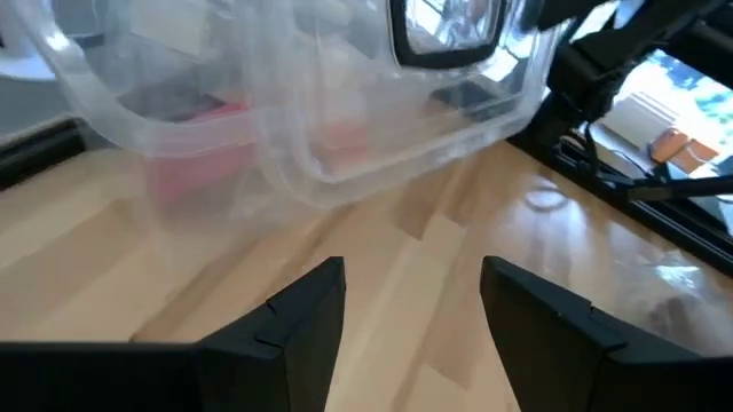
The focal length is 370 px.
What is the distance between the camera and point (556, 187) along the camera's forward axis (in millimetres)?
523

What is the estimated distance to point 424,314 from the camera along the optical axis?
0.309 metres

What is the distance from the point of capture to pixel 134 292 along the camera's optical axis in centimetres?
23.7

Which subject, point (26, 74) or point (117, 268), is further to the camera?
point (26, 74)

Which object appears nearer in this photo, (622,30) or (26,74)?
(26,74)

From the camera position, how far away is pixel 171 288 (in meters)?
0.247

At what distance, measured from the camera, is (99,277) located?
9.24 inches

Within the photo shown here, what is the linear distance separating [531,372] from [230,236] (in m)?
0.257

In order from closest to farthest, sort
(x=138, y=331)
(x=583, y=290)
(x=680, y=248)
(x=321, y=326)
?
(x=321, y=326) < (x=138, y=331) < (x=583, y=290) < (x=680, y=248)

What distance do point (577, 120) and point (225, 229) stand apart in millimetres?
463

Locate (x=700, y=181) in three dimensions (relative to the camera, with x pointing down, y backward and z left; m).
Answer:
(-0.038, -0.487, -0.440)

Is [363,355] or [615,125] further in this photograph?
[615,125]

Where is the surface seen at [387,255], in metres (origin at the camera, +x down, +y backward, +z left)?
(0.041, -0.335, -0.016)

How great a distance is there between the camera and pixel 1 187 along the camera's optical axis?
0.817 ft

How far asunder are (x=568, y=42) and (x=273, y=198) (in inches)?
16.64

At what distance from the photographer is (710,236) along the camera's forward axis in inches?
22.13

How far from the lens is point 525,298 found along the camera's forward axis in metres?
0.076

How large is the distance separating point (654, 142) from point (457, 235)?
2941 millimetres

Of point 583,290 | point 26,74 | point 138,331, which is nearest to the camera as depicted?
point 138,331

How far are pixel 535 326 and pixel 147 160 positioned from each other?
0.322 m

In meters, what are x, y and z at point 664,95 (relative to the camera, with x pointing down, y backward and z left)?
(-0.818, -2.620, -2.111)

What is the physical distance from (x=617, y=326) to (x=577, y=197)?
530mm

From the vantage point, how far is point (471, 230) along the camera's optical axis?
0.399 meters
